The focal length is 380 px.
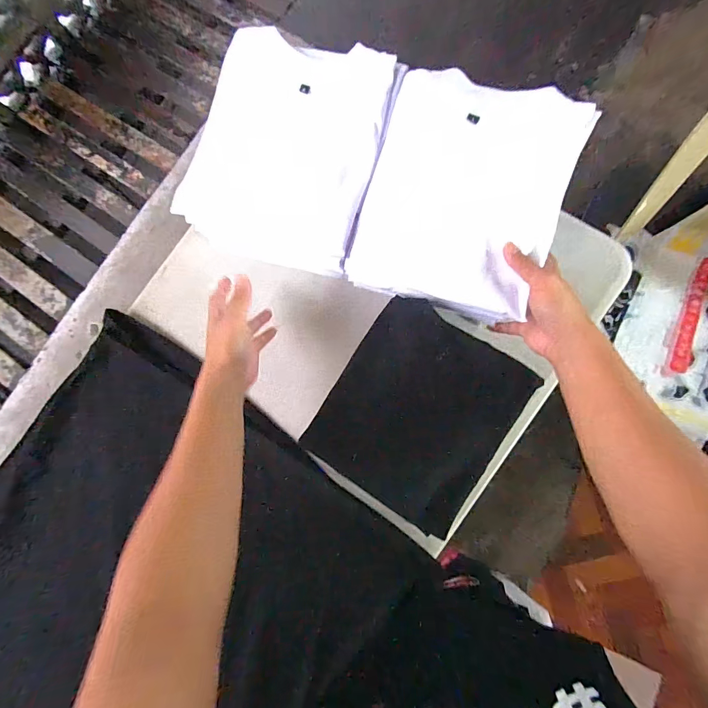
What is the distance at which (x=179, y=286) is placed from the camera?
0.607 m

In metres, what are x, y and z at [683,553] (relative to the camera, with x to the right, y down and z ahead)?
(0.256, 0.155, 0.295)

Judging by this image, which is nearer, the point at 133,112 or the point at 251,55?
the point at 251,55

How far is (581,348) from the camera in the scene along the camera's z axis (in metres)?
0.385

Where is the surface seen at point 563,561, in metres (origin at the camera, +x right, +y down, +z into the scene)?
(0.701, 0.696, 1.273)

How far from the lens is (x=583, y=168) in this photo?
1472 millimetres

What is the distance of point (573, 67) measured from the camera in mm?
1500

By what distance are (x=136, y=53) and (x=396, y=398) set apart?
8.230 feet

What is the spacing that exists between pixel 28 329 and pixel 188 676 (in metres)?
1.873

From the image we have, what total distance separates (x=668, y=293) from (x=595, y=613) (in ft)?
3.116

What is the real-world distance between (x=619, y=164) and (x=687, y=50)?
473mm

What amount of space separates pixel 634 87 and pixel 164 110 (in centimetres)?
196.6

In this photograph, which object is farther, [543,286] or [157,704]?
[543,286]

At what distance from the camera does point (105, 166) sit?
1.660 metres

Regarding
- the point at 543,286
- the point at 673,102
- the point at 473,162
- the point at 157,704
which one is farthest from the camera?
the point at 673,102

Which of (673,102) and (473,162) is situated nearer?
(473,162)

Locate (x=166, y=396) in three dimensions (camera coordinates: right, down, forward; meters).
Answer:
(-0.310, 0.071, 0.628)

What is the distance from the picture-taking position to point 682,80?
4.723 ft

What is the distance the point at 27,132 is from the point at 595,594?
9.364 ft

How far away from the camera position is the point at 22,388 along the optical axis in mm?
1607

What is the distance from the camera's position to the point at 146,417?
62.1 cm

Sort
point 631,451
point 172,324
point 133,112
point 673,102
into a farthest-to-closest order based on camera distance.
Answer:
point 133,112
point 673,102
point 172,324
point 631,451

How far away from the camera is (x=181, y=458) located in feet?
1.182
